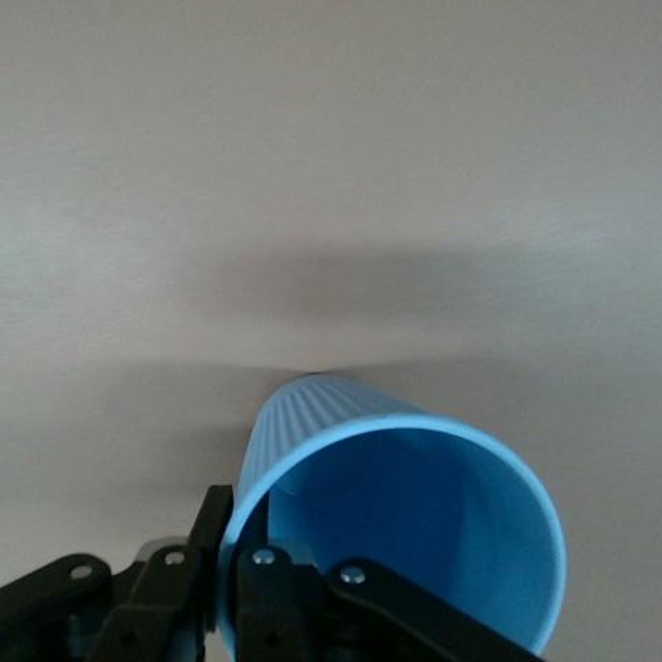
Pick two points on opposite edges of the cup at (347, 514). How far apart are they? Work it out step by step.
True size ≈ 7.4 cm
Opposite edges: (232, 516), (556, 512)
Size in the image = sqrt((556 - 232)^2 + (516 - 512)^2) = 324 px
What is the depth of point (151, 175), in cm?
20.7
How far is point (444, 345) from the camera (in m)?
0.22
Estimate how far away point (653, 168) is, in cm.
21.6
